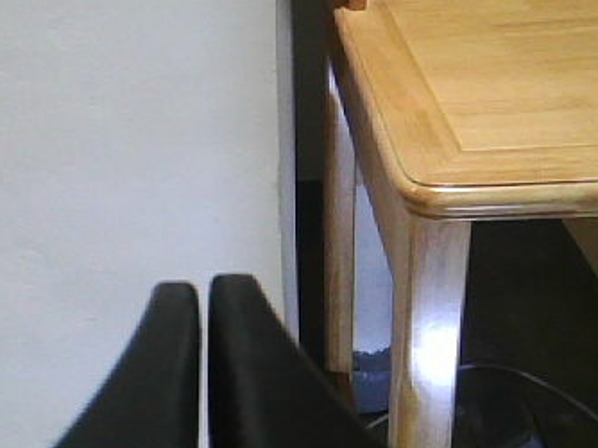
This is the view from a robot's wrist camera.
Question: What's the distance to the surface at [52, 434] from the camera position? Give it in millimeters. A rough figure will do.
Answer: 1024 mm.

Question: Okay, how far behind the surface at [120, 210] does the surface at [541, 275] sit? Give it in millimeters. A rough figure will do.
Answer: 805 mm.

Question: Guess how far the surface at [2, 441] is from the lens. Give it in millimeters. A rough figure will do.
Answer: 1029 mm.

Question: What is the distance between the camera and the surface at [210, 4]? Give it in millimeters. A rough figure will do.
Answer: 758 mm.

